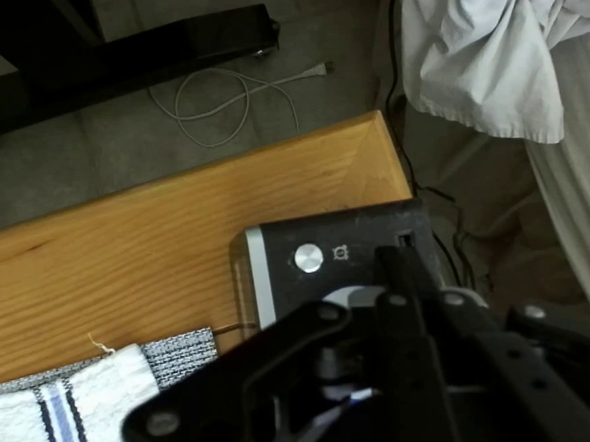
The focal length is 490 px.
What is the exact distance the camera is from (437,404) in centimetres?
8.1

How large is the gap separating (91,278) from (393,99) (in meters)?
0.659

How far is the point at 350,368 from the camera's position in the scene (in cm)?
12.4

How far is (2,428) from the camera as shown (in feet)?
0.761

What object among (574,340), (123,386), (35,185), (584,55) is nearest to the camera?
(574,340)

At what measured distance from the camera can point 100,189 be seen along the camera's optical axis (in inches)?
35.93

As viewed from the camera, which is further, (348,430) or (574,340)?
(574,340)

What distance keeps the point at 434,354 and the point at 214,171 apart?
17.8 centimetres

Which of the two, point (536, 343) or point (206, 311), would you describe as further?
point (206, 311)

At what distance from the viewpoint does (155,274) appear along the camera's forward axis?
246 millimetres

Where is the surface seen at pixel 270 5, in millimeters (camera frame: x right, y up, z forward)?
(-47, 418, 955)

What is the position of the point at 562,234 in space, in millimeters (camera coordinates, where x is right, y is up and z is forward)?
(304, -15, 551)

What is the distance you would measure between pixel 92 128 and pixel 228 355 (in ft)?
3.001

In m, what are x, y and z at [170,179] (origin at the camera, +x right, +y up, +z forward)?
(-0.064, 0.022, 0.254)

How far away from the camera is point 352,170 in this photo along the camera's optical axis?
25.2 cm

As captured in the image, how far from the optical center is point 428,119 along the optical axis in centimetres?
74.3

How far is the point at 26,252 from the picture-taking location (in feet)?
0.815

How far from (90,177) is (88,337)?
739 millimetres

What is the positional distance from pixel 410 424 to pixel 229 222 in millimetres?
184

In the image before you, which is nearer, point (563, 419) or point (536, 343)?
point (563, 419)

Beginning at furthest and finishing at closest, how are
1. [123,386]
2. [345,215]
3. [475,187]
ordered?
[475,187]
[123,386]
[345,215]

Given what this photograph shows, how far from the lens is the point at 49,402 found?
9.26 inches

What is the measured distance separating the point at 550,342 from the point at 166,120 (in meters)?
0.894
